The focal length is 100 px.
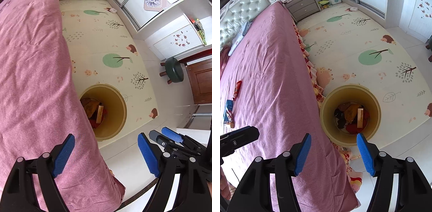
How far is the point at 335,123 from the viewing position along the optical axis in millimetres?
693

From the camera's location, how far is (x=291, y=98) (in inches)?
11.77

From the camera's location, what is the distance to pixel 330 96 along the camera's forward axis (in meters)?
0.479

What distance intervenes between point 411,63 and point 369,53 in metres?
0.407

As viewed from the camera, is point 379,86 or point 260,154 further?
point 379,86

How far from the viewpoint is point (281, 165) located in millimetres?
62

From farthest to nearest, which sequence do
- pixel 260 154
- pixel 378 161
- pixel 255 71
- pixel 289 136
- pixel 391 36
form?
pixel 391 36 > pixel 255 71 > pixel 260 154 > pixel 289 136 > pixel 378 161

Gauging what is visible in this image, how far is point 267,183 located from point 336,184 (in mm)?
287

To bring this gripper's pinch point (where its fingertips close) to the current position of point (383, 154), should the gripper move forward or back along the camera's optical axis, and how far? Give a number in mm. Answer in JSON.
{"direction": "back", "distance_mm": 59}

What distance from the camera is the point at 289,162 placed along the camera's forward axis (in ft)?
0.232

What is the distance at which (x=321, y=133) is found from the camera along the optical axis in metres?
0.380

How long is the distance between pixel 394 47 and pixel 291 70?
2.962 ft

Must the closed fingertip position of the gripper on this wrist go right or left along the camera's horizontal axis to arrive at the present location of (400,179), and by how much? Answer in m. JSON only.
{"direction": "right", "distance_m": 0.050}

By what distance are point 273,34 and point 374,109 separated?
2.186 ft

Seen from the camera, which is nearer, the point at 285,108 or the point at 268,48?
the point at 285,108

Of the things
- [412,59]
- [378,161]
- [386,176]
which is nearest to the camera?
[386,176]

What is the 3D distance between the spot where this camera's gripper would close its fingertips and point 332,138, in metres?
0.327

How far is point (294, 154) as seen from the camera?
0.080 meters

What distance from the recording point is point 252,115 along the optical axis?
0.298 m

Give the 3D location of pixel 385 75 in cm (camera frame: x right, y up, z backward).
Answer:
(45.9, 24.6, -65.1)

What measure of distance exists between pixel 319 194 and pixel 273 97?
31.2 cm

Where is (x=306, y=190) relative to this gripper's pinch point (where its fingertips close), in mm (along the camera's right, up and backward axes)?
(-68, -182, -64)

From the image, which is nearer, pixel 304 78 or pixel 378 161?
pixel 378 161

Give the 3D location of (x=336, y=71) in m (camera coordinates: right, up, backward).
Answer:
(0.084, 0.278, -0.778)

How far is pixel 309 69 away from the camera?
58.9 centimetres

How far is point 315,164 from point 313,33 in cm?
123.0

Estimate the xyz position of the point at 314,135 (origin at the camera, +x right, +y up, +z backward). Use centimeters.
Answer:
(-3.8, -9.2, -30.0)
